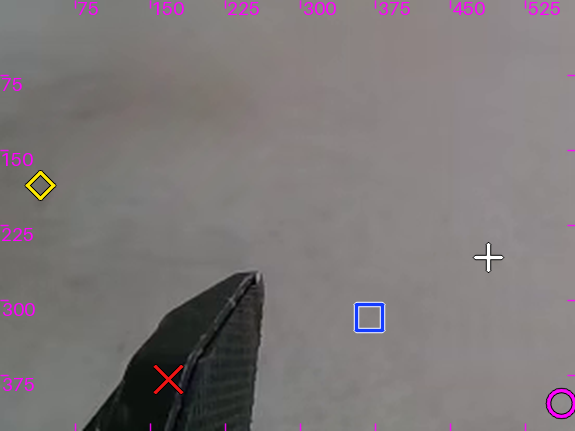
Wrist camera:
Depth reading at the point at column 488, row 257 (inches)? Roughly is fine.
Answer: About 9 inches.
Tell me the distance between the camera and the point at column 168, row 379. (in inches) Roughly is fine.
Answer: The point at column 168, row 379 sits about 3 inches away.
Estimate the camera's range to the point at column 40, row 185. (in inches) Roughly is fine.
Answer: It's roughly 11 inches from the lens.
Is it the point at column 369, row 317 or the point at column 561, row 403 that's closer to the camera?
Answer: Going with the point at column 561, row 403.
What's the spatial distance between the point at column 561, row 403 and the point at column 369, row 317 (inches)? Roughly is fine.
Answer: Somewhere around 2 inches.
